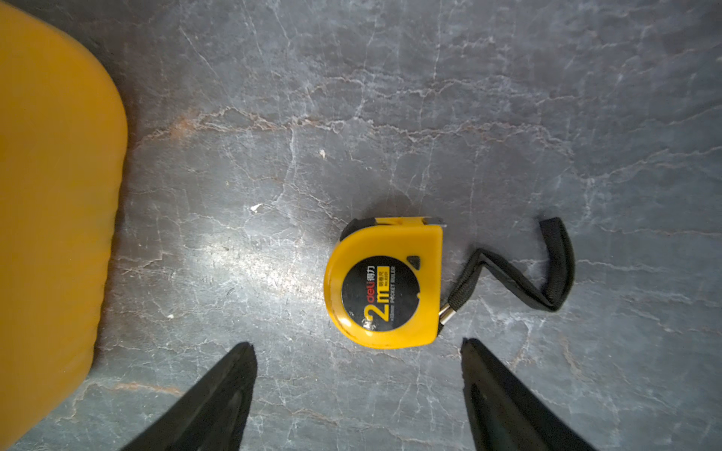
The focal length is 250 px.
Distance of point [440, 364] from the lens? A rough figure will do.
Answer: 15 cm.
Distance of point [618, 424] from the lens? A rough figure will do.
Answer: 15 cm.
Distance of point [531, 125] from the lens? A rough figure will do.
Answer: 12 cm.
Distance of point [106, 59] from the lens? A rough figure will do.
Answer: 13 cm.
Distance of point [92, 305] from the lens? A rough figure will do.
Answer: 16 cm.
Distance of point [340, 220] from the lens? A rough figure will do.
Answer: 14 cm.
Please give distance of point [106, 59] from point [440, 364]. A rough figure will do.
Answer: 24 cm.
